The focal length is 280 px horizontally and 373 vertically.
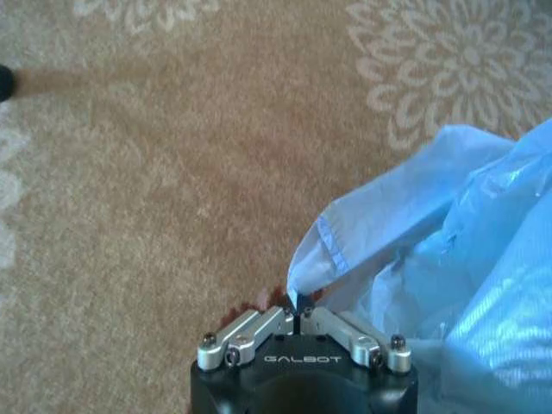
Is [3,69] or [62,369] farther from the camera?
[3,69]

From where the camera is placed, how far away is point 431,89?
1.452 ft

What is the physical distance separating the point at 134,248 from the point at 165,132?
0.375 ft

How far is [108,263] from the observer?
0.297 metres

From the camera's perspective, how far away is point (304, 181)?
0.363 metres

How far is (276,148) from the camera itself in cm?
36.9

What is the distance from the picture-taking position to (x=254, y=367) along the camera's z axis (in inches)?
4.75

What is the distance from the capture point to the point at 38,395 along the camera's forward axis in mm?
256

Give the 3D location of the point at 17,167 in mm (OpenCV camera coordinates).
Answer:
(-289, -35, 307)

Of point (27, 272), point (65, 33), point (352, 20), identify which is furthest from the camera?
point (352, 20)

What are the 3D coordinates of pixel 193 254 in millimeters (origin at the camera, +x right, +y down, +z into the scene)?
(-97, 38, 314)

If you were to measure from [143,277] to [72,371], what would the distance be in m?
0.087

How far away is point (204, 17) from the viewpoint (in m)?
0.409

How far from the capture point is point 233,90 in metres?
0.383

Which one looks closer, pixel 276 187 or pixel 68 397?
pixel 68 397

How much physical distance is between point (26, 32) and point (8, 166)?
0.144 meters

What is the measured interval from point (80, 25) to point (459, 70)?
1.875ft

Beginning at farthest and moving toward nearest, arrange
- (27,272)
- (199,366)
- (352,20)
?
(352,20), (27,272), (199,366)

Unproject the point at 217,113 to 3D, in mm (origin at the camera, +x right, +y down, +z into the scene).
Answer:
(-82, -95, 370)

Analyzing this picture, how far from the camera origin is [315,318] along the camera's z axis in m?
0.153

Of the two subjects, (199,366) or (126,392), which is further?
(126,392)

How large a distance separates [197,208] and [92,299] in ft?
0.412

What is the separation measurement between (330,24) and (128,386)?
452mm
